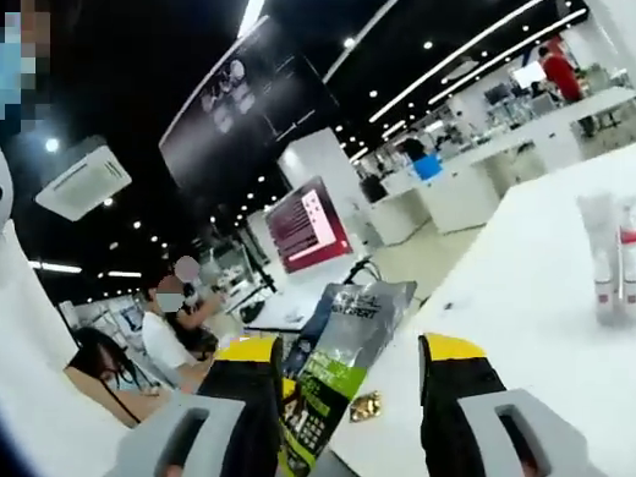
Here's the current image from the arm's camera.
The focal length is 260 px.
(1) Which is further off, the point at (x=170, y=165) or the point at (x=521, y=274)?
Solution: The point at (x=170, y=165) is more distant.
(2) Find the distance between the point at (x=481, y=197) and the camera. Round it.
Solution: About 231 centimetres.
(3) Camera-wise, the point at (x=335, y=442) or the point at (x=532, y=126), which is closer?
Solution: The point at (x=335, y=442) is in front.
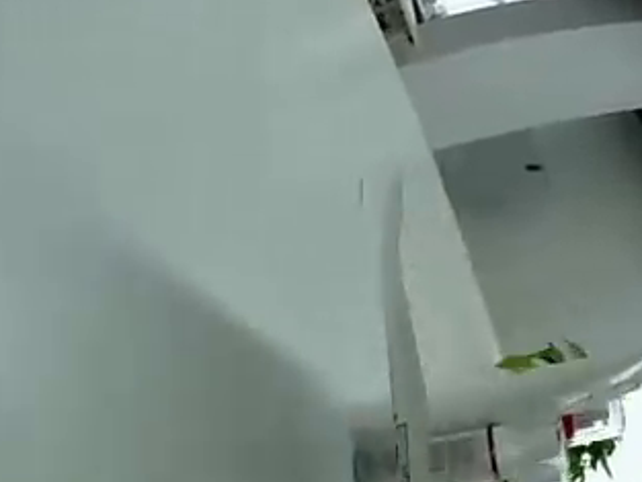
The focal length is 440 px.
(4) Which is further off, the point at (x=489, y=167) or the point at (x=101, y=150)?
Solution: The point at (x=489, y=167) is more distant.
(5) Find the distance between the point at (x=341, y=218) and the camera. Round it.
Solution: About 34 centimetres.
(6) Camera-wise, the point at (x=273, y=52) or the point at (x=255, y=206), which is closer?
Solution: The point at (x=255, y=206) is in front.
